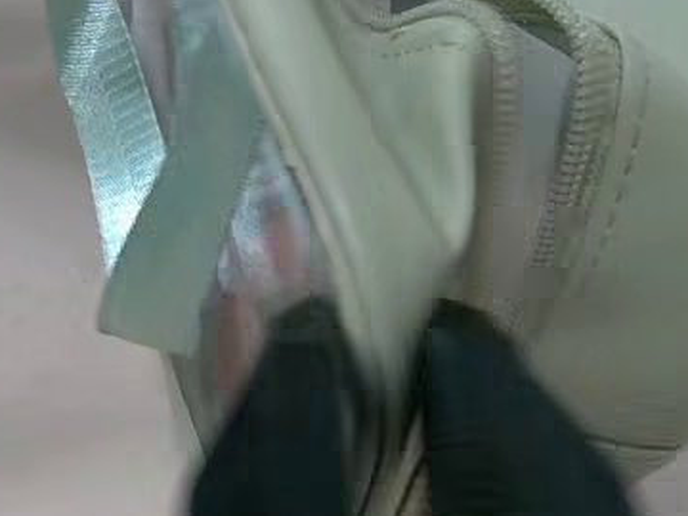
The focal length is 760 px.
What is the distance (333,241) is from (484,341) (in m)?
0.02

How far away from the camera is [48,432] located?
20.4cm

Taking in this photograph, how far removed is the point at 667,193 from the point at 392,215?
39 millimetres

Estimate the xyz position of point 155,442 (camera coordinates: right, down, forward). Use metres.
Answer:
(-0.053, 0.051, 0.207)

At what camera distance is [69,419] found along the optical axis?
0.21 metres

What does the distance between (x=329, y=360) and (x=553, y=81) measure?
4.5 centimetres

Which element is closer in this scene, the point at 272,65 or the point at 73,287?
the point at 272,65

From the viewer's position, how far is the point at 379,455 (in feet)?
0.28

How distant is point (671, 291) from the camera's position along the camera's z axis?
0.11 m

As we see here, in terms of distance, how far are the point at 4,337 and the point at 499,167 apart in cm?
17.6

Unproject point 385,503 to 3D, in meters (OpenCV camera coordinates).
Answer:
(0.005, 0.029, 0.088)

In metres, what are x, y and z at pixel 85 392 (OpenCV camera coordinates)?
(-0.075, 0.039, 0.212)

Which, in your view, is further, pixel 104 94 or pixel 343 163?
pixel 104 94

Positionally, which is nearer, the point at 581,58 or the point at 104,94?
the point at 581,58

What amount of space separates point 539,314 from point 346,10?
50 millimetres

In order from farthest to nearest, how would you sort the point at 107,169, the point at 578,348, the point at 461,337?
the point at 107,169, the point at 578,348, the point at 461,337

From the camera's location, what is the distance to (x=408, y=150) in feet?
0.31

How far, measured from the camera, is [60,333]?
8.73 inches

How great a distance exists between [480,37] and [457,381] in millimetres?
43

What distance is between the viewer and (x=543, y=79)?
9.2 centimetres

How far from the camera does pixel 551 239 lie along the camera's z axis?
0.10 meters

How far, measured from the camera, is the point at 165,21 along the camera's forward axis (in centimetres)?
16.2

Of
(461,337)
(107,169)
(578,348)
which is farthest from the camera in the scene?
(107,169)
